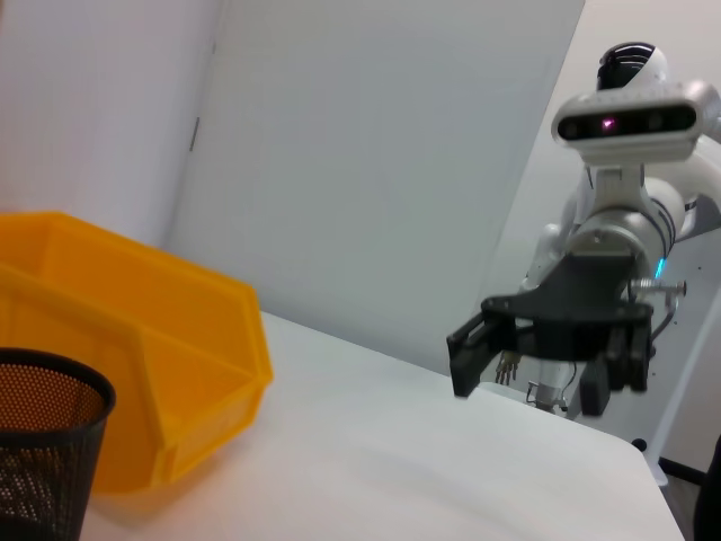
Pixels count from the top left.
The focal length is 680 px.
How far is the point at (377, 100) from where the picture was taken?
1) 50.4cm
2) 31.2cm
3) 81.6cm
3) 81.6cm

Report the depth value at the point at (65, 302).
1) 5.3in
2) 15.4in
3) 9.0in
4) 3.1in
2) 15.4in

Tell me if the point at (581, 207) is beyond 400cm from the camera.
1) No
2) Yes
1) No

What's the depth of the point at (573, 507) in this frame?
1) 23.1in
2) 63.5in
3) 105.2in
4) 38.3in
1) 23.1in

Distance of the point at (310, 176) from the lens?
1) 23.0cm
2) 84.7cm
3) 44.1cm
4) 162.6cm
2) 84.7cm

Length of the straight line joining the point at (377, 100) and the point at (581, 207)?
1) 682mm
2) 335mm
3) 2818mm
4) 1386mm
4) 1386mm

